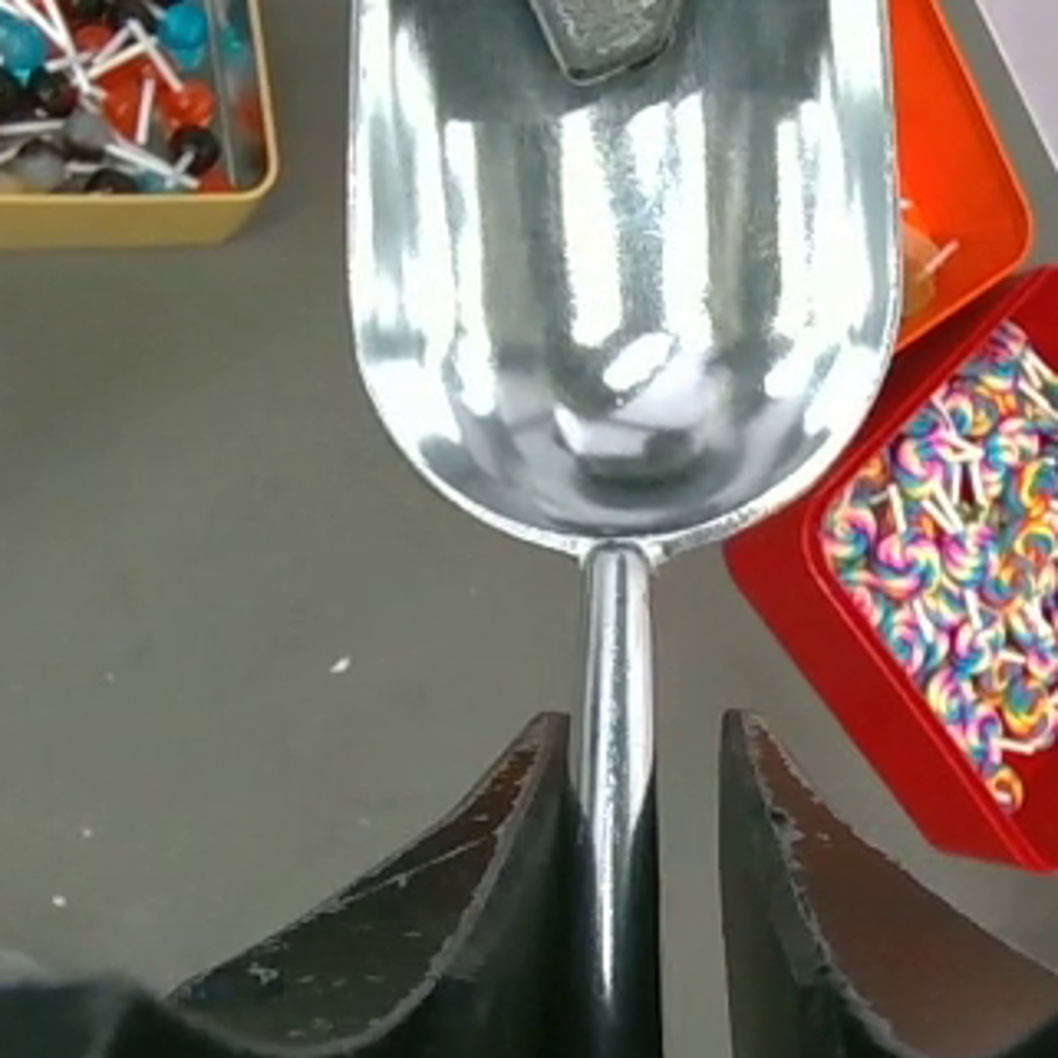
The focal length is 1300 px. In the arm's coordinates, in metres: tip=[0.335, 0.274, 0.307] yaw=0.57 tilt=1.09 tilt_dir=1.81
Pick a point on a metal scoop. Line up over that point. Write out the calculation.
Metal scoop: pixel (627, 281)
Spot straight below the gripper: (163, 724)
Offset right in the image ≈ -0.008 m (measured parallel to the ground, though from here the point appears right of the landing spot)
Offset up in the image ≈ 0.051 m
Image right, in the arm's axes = (cos(yaw), sin(yaw)) = (cos(0.57), sin(0.57)) = (0.842, 0.540)
Image up, in the arm's axes = (-sin(yaw), cos(yaw)) = (-0.540, 0.842)
Move = offset right × image right + offset up × image up = -0.008 × (0.842, 0.540) + 0.051 × (-0.540, 0.842) = (-0.034, 0.039) m
Goal = tip + move = (0.335, 0.274) + (-0.034, 0.039) = (0.301, 0.313) m
Length of the move = √((-0.034)² + 0.039²) = 0.052 m
Lined up before the move (within 0.02 m)? 0.052 ≥ 0.02, so no
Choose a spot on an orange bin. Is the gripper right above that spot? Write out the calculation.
Orange bin: pixel (964, 192)
Spot straight below the gripper: (163, 724)
Offset right in the image ≈ 0.289 m
Offset up in the image ≈ 0.215 m
Image right, in the arm's axes = (cos(yaw), sin(yaw)) = (cos(0.57), sin(0.57)) = (0.842, 0.540)
Image up, in the arm's axes = (-sin(yaw), cos(yaw)) = (-0.540, 0.842)
Move = offset right × image right + offset up × image up = 0.289 × (0.842, 0.540) + 0.215 × (-0.540, 0.842) = (0.127, 0.337) m
Goal = tip + move = (0.335, 0.274) + (0.127, 0.337) = (0.462, 0.611) m
Length of the move = √(0.127² + 0.337²) = 0.360 m
Lined up (within 0.02 m)? 0.360 ≥ 0.02, so no
